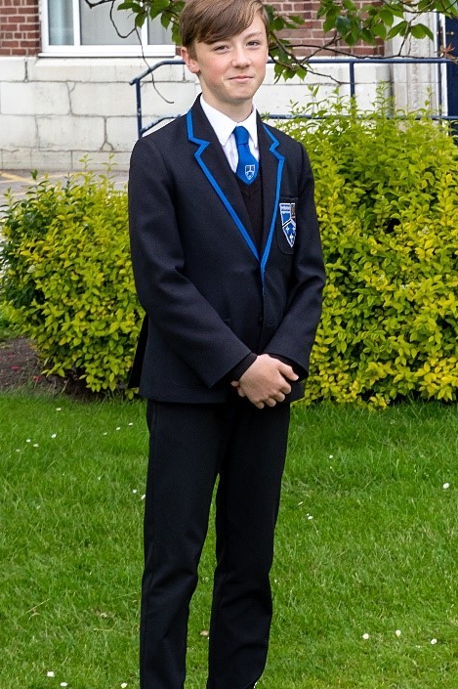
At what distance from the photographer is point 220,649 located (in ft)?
12.5

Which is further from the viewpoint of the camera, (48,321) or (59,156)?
(59,156)

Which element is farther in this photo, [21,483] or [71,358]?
[71,358]

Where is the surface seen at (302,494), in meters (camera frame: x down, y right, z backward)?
(0.69, 0.34, -6.23)

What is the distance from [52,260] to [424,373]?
226 cm

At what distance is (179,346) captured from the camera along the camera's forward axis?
3450mm

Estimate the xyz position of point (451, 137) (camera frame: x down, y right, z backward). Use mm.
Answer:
(-1188, 1278, -7821)

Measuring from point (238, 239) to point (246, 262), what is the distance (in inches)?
2.5

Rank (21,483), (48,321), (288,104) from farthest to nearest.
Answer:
(288,104), (48,321), (21,483)

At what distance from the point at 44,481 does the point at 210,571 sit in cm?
134

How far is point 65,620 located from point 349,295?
296 cm

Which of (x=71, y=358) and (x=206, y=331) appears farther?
(x=71, y=358)

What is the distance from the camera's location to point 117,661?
15.3ft

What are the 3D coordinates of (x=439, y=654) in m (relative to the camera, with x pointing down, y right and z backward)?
(1.04, 0.71, -4.50)

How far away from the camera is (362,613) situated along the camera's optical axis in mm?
4917

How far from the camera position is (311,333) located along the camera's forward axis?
142 inches

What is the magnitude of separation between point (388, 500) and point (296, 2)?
1230 centimetres

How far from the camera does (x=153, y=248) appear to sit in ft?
11.2

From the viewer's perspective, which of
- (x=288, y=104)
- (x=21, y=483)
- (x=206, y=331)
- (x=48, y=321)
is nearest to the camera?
(x=206, y=331)

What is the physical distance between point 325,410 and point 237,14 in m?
4.03

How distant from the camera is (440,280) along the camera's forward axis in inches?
283

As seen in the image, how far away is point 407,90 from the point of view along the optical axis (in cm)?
1638

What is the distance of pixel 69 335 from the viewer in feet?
25.3
